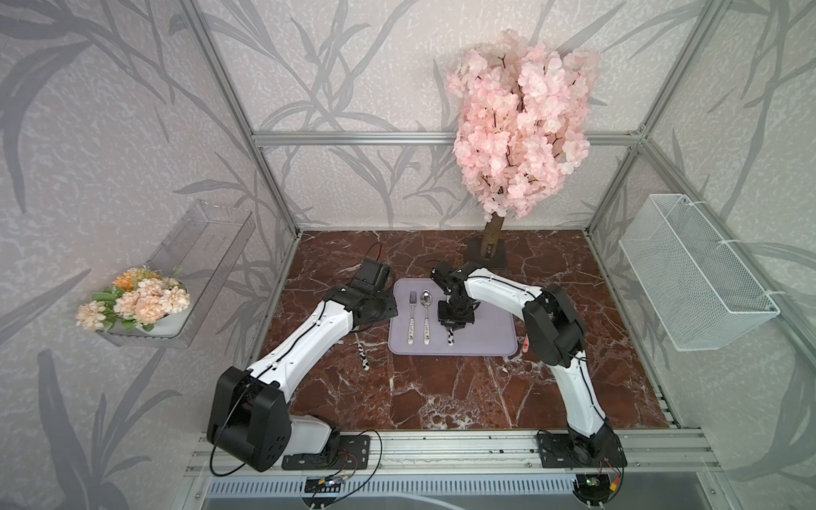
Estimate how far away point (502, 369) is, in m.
0.883
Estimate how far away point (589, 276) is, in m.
1.091
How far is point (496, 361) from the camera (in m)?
0.899
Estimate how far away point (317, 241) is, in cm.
120.6
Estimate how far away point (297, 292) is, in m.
1.056
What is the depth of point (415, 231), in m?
1.227
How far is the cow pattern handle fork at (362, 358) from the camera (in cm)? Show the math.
Physical span ~ 9.1 cm
Opposite edges: (357, 343), (367, 372)
Span in the image = sqrt((367 - 357)**2 + (372 - 343)**2) = 31 px
Focal length ~ 310 px
Depth = focal length * physical span / span in the image = 310 * 9.1 / 31 = 91.0 cm
